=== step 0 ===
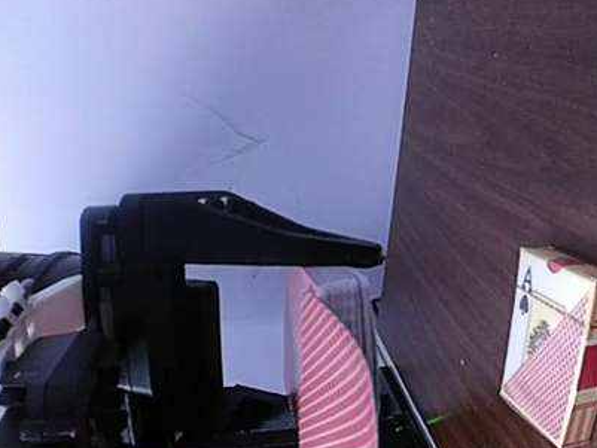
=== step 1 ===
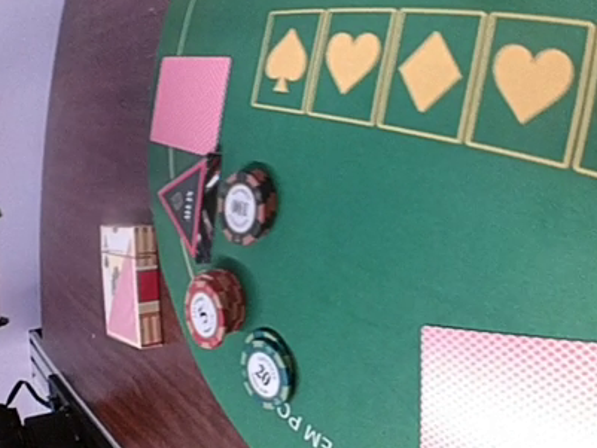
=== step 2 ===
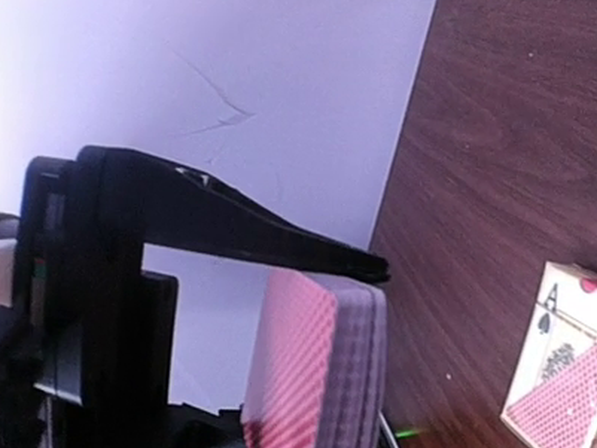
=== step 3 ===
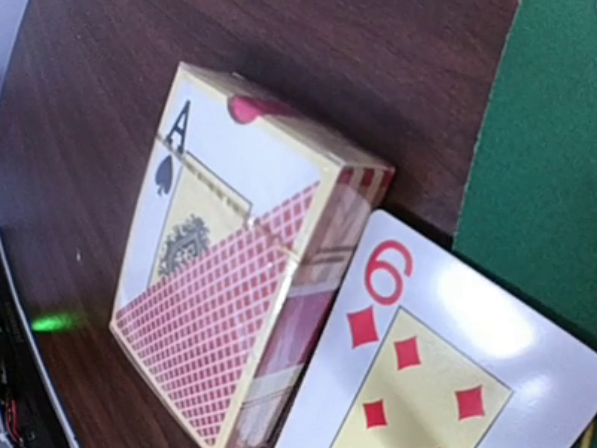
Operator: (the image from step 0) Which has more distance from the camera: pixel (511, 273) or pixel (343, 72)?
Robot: Pixel (343, 72).
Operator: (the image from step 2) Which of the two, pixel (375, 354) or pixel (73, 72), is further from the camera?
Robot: Pixel (73, 72).
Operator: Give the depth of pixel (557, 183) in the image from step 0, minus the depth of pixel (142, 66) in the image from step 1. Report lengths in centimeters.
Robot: -13.9 centimeters.
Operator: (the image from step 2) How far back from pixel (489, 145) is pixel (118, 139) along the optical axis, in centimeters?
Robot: 17.6 centimeters.
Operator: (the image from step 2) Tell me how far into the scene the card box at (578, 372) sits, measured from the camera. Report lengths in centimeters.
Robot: 19.6 centimeters.
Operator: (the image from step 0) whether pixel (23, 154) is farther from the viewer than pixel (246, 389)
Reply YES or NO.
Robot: YES.
